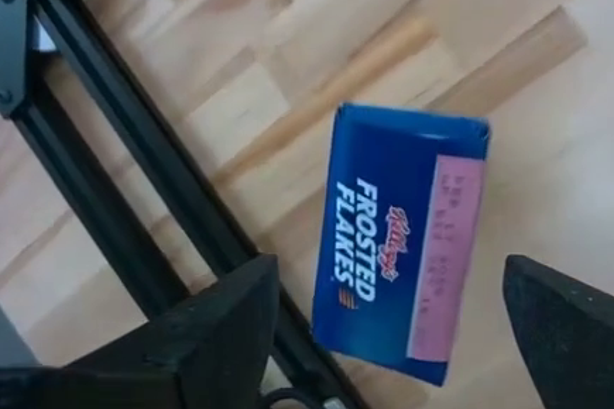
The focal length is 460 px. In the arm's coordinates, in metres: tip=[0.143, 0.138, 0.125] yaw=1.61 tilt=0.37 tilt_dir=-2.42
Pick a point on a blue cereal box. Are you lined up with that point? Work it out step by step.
Blue cereal box: at (408, 154)
Going straight down, the gripper lands at: (403, 259)
Offset right in the image ≈ 0.002 m
Offset up in the image ≈ 0.029 m
Image right, in the arm's axes = (cos(yaw), sin(yaw)) = (cos(1.61), sin(1.61)) = (-0.039, 0.999)
Image up, in the arm's axes = (-sin(yaw), cos(yaw)) = (-0.999, -0.039)
Move = offset right × image right + offset up × image up = 0.002 × (-0.039, 0.999) + 0.029 × (-0.999, -0.039) = (-0.029, 0.001) m
Goal = tip + move = (0.143, 0.138) + (-0.029, 0.001) = (0.114, 0.139) m
Distance to move = √((-0.029)² + 0.001²) = 0.029 m
Lined up (within 0.02 m)? 0.029 ≥ 0.02, so no
